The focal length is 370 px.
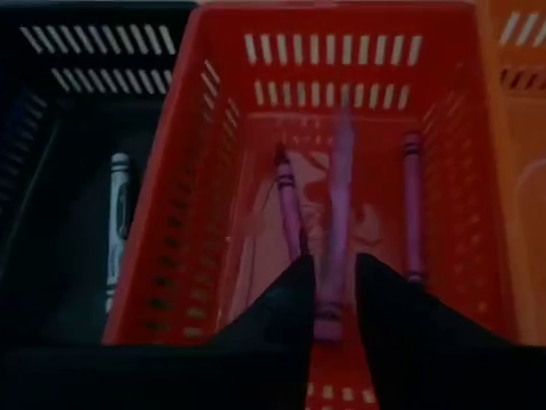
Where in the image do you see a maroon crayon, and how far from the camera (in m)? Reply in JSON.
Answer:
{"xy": [337, 216], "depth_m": 0.162}

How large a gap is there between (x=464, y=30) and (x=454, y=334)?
0.13 meters

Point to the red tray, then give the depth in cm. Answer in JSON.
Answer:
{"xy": [188, 181], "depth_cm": 14.2}

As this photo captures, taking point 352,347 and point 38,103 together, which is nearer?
point 352,347

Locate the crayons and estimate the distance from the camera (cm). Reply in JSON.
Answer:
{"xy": [412, 205], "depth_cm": 15.9}

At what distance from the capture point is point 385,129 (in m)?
0.18

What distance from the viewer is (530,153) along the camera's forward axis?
163mm

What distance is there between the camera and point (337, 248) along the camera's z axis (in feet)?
0.52

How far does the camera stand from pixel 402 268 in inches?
6.05

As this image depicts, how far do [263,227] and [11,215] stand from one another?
12.7cm

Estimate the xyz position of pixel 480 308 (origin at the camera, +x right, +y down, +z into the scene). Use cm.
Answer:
(6.5, 3.2, 11.0)

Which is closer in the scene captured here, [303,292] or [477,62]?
[303,292]

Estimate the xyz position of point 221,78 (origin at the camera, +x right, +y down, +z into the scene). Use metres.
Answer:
(-0.023, -0.056, 0.166)

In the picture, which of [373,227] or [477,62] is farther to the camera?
[373,227]

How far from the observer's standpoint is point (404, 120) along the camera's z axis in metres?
0.18

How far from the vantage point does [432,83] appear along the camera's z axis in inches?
6.31

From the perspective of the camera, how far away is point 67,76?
0.20 metres

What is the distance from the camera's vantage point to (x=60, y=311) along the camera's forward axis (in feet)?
0.56

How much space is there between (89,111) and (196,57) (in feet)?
0.33

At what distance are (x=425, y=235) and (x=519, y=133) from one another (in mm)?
72
